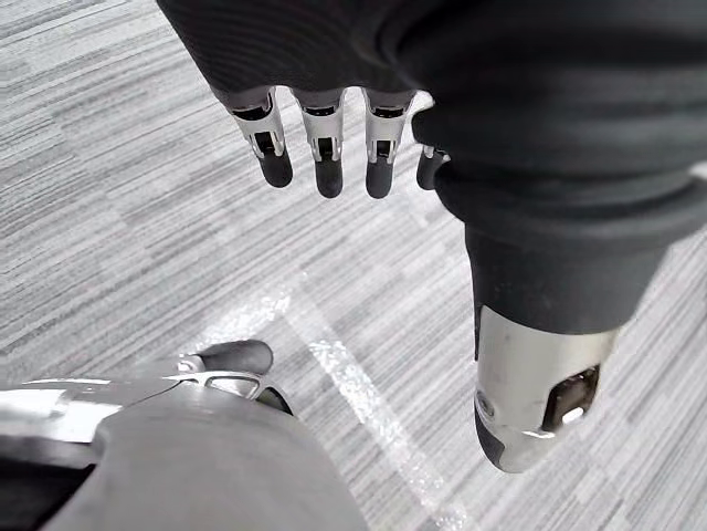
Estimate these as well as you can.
- Camera distance of point column 644, row 465 in cm? Tell me briefly.
- Approximately 73.1 centimetres.
- What's the z-distance of point column 687, row 493 from the camera in cm? Tell me briefly.
- The depth is 75.4 centimetres.
- How far back from the lens is point column 21, row 229 in cm? Tell me briefly.
- Point column 21, row 229 sits about 48.2 centimetres away.
- Check whether the distance from the camera to point column 242, row 441 exceeds 30 centimetres.
- No
- Answer this for the image: point column 134, row 205 closer to the camera than point column 457, row 238?
- Yes
- Could you estimate how far point column 9, row 353 is from the camera in cm? Tell me briefly.
- Roughly 45.1 centimetres from the viewpoint.
